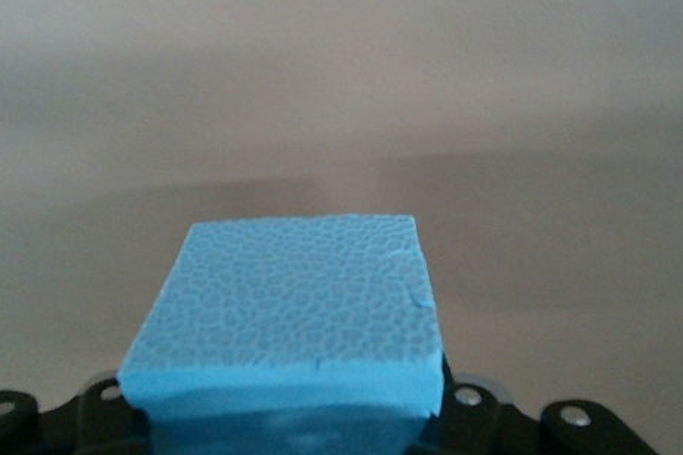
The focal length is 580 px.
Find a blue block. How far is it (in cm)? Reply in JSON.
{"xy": [280, 311], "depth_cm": 11.4}
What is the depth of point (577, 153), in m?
0.222
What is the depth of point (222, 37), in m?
0.213
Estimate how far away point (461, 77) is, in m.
0.215
